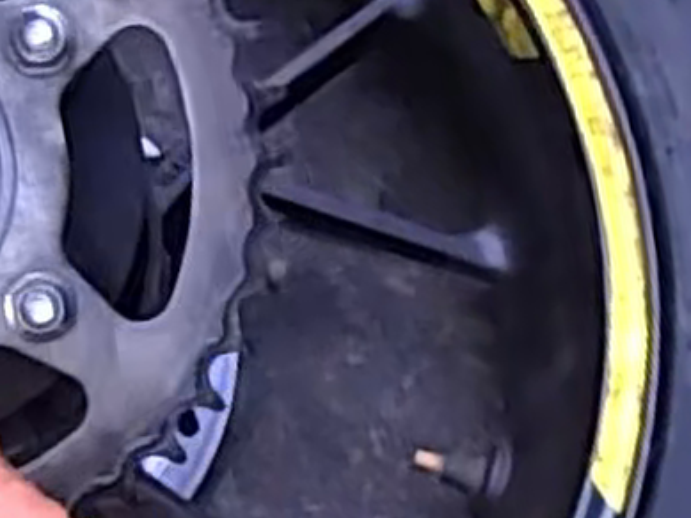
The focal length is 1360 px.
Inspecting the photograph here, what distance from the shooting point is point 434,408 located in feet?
1.768

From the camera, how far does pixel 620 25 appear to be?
44.7 centimetres

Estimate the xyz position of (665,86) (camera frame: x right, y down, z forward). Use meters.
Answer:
(0.098, -0.054, 0.442)

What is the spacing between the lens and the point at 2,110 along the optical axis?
32.2cm

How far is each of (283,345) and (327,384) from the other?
23 millimetres

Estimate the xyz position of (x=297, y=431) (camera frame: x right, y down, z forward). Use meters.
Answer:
(-0.019, 0.067, 0.525)

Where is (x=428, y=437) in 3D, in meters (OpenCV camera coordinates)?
(0.031, 0.069, 0.535)

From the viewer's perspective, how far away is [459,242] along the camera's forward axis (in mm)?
473

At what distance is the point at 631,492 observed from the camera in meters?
0.404

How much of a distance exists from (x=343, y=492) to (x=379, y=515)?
0.052 feet

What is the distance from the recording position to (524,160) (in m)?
0.470

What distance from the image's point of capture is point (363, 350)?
540 mm

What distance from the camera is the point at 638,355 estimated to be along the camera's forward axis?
16.51 inches

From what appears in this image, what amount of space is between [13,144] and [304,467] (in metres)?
0.235

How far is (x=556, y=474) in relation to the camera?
42.2 centimetres
